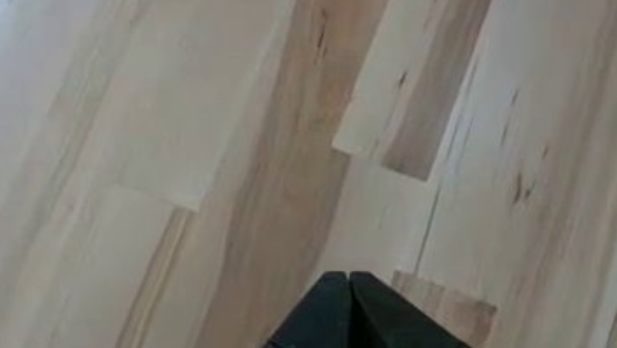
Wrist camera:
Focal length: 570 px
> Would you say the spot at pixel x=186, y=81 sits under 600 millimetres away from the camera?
Yes.
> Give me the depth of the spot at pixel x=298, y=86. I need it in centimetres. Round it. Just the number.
26
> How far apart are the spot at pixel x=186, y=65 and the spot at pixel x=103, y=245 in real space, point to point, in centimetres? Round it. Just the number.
9
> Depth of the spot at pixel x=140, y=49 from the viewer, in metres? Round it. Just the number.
0.27
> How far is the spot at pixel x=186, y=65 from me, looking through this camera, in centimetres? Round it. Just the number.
27
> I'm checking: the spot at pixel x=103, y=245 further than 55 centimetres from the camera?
No.
